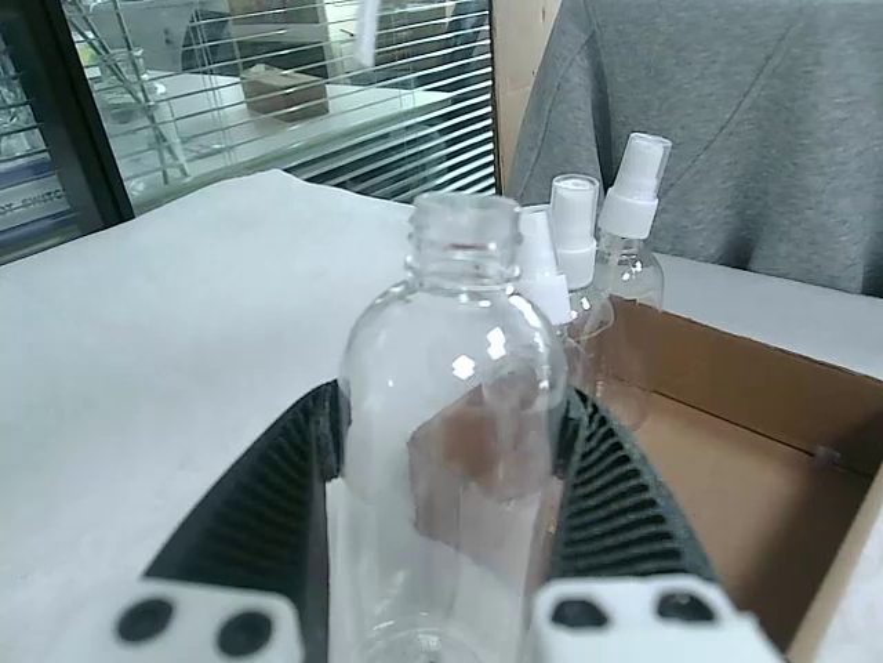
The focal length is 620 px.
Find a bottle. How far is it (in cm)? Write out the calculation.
Position in the image: (455, 369)
Edges: (346, 426), (557, 435)
Span in the image = sqrt((557 - 346)^2 + (435 - 426)^2) = 211 px
True span: about 4.3 cm
Distance = focal length * true span / span in the image = 620 * 4.3 / 211 = 12.6 cm
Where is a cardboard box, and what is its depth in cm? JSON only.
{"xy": [762, 435], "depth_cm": 35.7}
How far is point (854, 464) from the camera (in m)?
0.33
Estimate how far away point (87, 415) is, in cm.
40.1
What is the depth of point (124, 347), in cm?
47.6
